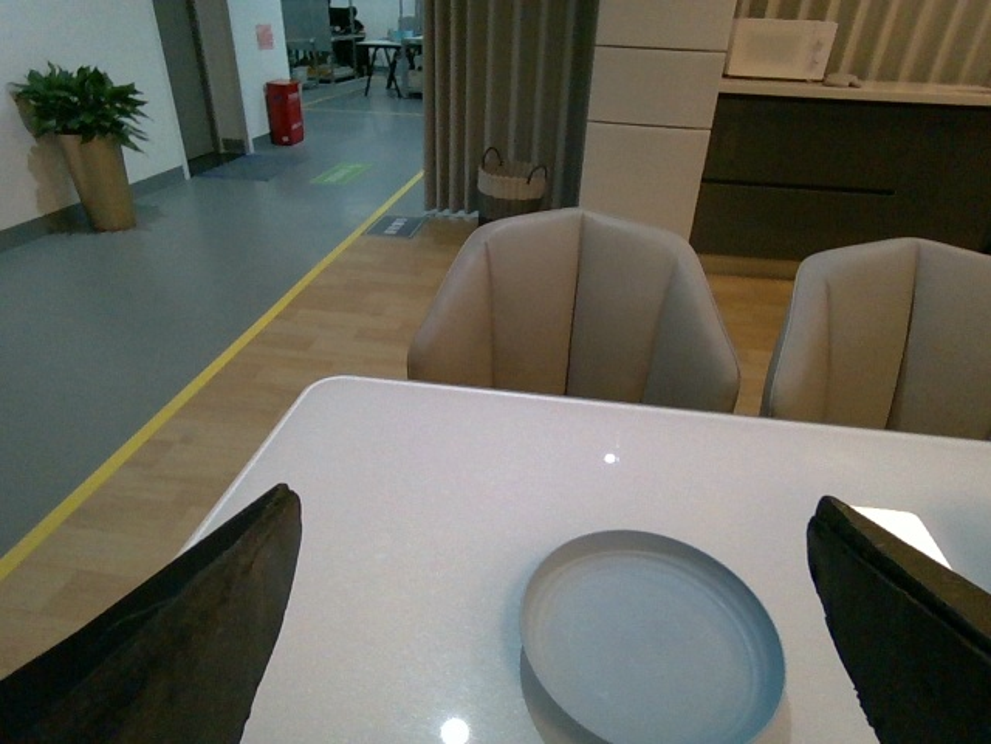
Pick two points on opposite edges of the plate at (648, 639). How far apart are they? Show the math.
Physical size ≈ 19.4 cm
Opposite edges: (522, 637), (778, 637)
Size in pixels = 778 - 522 = 256 px
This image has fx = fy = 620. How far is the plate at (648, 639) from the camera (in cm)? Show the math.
Depth = focal length * physical size / size in pixels = 620 * 19.4 / 256 = 47.0 cm
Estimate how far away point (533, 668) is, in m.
0.460
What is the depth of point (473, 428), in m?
0.766
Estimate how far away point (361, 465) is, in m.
0.697
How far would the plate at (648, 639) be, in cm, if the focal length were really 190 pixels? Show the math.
Depth = focal length * physical size / size in pixels = 190 * 19.4 / 256 = 14.4 cm
